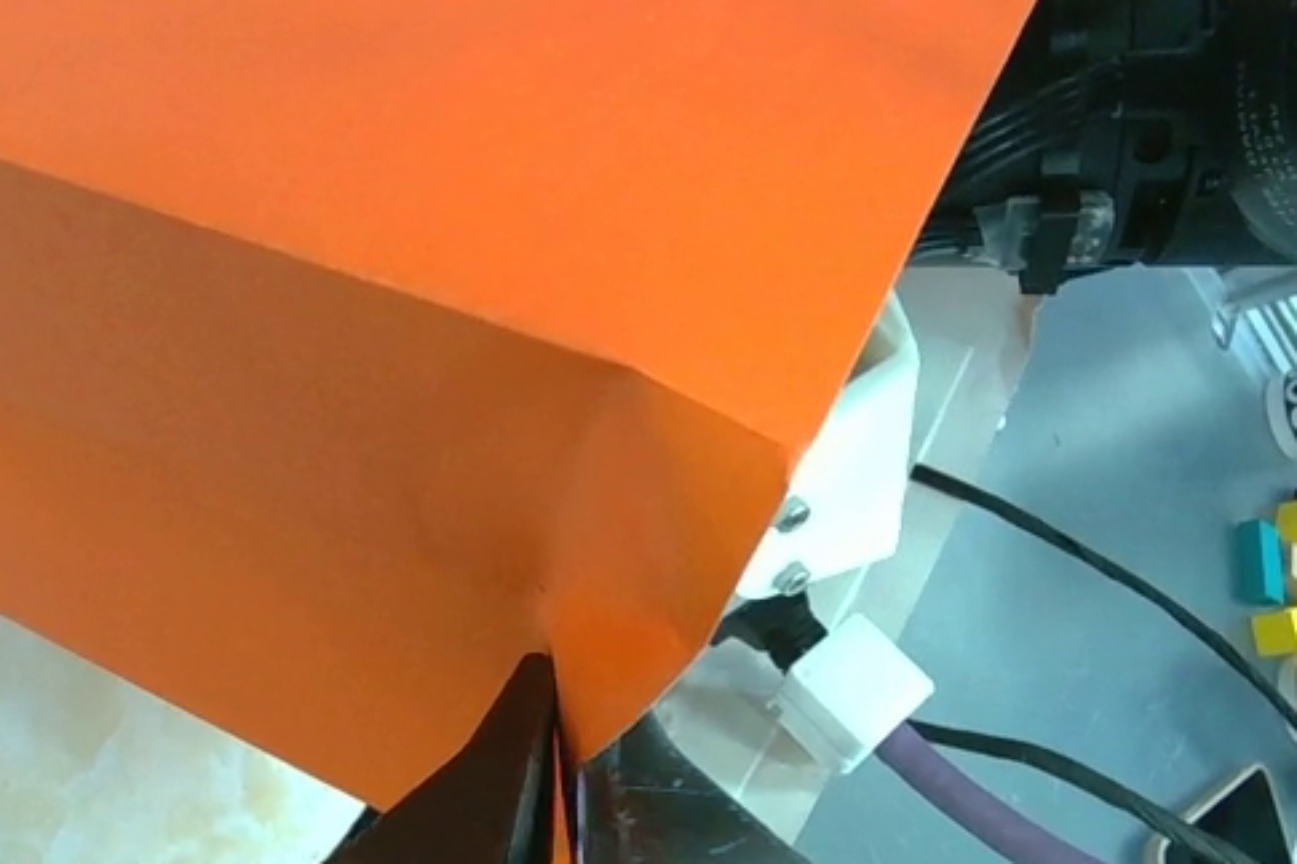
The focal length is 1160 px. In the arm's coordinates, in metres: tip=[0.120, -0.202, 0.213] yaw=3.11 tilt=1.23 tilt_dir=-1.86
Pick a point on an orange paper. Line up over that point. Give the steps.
Orange paper: at (255, 255)
Spot straight below the gripper: (127, 770)
Offset right in the picture ≈ -0.055 m (measured parallel to the ground, though from here the point appears right of the landing spot)
Offset up in the picture ≈ 0.031 m
Picture right, in the arm's axes = (cos(yaw), sin(yaw)) = (cos(3.11), sin(3.11)) = (-1.000, 0.032)
Picture up, in the arm's axes = (-sin(yaw), cos(yaw)) = (-0.032, -1.000)
Move = offset right * picture right + offset up * picture up = -0.055 * (-1.000, 0.032) + 0.031 * (-0.032, -1.000) = (0.054, -0.033) m
Target = tip + move = (0.120, -0.202) + (0.054, -0.033) = (0.174, -0.235) m
Distance to move = sqrt(0.054^2 + (-0.033)^2) = 0.063 m
Lined up before moving (within 0.02 m)? 0.063 >= 0.02, so no
